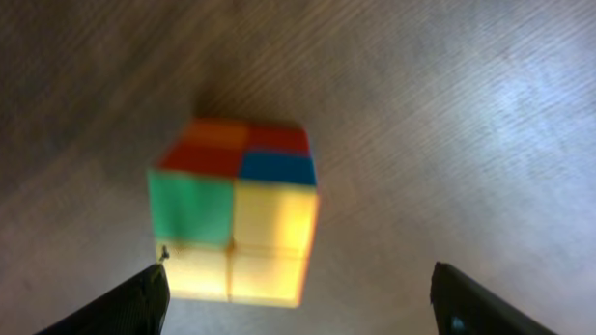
Checking: how far is pixel <337, 271> from my camera right now, in m? Number only.
0.175

delta depth pixel <384, 122> vs pixel <84, 325>, in m? Number only.
0.077

Could you estimate how far pixel <201, 217> is from the camera, in m? Number only.
0.096

Work out how far pixel <384, 122> is from pixel <201, 217>. Measure in m. Number only.
0.087

Say how far pixel <454, 288> is from pixel <423, 192>. Measure in m. Number only.
0.077

Which one is more in the foreground, pixel <423, 192> or pixel <454, 288>?
pixel <454, 288>

